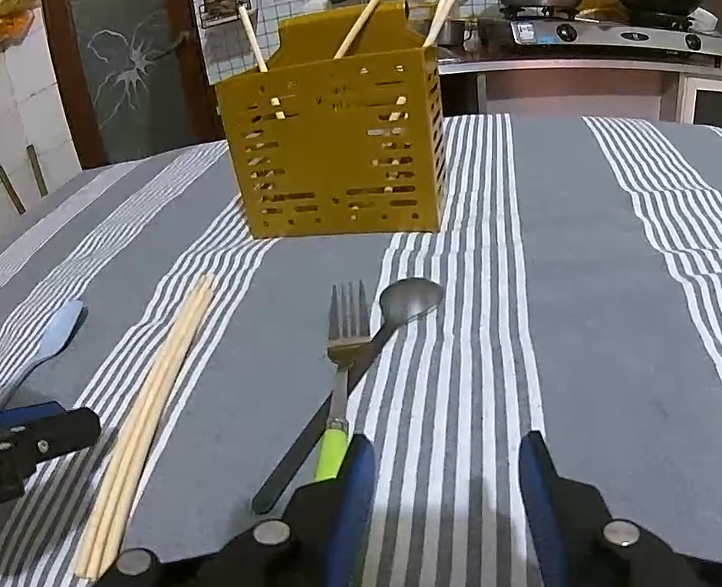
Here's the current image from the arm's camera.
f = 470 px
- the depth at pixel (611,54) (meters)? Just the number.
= 0.997
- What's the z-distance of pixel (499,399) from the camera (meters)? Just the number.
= 0.196
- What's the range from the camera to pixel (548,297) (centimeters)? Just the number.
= 24.7
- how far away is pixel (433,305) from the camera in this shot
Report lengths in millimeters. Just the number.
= 257
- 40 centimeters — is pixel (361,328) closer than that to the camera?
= Yes
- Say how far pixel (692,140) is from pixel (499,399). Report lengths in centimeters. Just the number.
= 44.0
